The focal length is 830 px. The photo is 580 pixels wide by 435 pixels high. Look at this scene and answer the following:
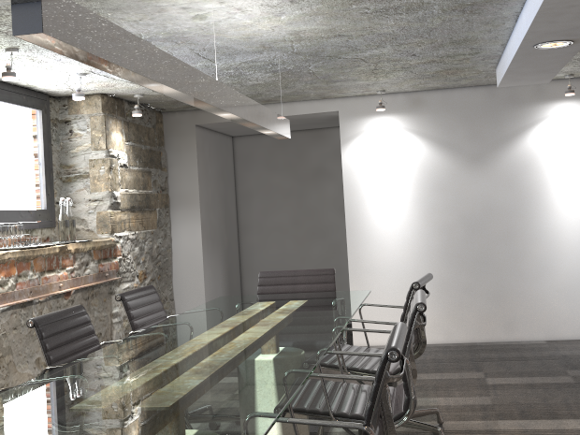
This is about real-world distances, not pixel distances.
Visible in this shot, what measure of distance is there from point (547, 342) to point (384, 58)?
9.53 feet

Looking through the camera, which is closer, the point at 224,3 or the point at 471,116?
the point at 224,3

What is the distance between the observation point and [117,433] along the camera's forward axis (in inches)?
76.7

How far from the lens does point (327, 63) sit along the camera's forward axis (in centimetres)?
541

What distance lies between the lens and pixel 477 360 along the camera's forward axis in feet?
20.4

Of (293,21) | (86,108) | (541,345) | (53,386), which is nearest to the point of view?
(53,386)

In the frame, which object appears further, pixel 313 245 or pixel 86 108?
pixel 313 245

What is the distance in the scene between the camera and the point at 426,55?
17.6 ft

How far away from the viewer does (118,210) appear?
6246mm

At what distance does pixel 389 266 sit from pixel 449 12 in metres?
3.29

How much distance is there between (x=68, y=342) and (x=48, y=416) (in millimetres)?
1358

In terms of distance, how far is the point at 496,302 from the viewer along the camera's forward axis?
696 cm

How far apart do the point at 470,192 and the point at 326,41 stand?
9.01ft

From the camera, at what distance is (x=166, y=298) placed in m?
7.25

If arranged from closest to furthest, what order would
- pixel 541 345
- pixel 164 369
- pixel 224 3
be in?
pixel 164 369
pixel 224 3
pixel 541 345

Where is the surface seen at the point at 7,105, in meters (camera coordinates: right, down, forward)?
(-1.87, -0.74, 5.47)

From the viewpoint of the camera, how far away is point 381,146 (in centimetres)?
710

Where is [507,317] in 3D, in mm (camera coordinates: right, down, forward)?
(1809, 830, 6947)

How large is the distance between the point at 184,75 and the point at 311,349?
106cm

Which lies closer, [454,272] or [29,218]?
[29,218]

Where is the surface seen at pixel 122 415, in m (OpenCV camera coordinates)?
(-0.42, 0.50, 2.12)

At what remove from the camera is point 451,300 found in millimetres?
7024

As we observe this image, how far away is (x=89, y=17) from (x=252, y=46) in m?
2.68
